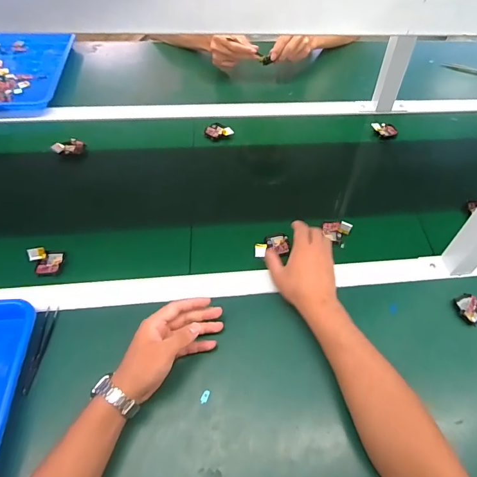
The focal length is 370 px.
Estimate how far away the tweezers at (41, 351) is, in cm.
49.4
